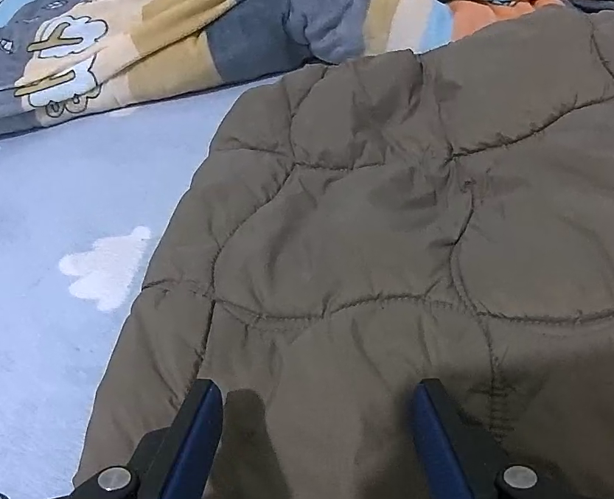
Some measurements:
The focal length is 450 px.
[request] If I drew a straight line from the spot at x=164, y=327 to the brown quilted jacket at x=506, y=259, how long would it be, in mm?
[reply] 127 mm
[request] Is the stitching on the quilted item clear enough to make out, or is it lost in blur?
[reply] The stitching is clear enough to make out.
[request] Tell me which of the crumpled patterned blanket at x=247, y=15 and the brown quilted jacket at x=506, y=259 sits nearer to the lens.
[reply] the brown quilted jacket
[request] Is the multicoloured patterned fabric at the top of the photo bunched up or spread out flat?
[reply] It is bunched up.
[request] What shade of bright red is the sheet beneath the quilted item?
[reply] The sheet is not red; it is pale blue.
